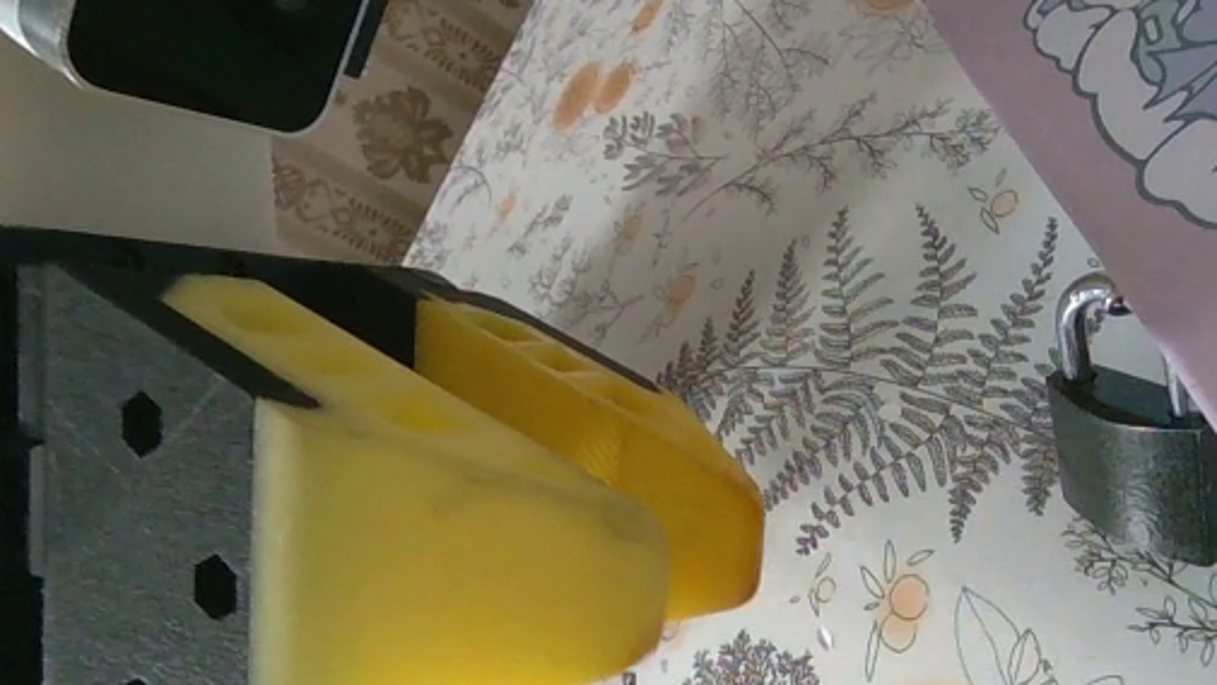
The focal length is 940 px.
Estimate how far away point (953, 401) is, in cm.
22.2
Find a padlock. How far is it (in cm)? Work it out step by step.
Location: (1148, 473)
Edge pixels: (1058, 346), (1208, 565)
Apparent size = sqrt((1208 - 1058)^2 + (565 - 346)^2) = 265 px
Real size ≈ 4.4 cm
Distance = focal length * real size / apparent size = 940 * 4.4 / 265 = 15.6 cm
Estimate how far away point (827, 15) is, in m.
0.33
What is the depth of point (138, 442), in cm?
9.0
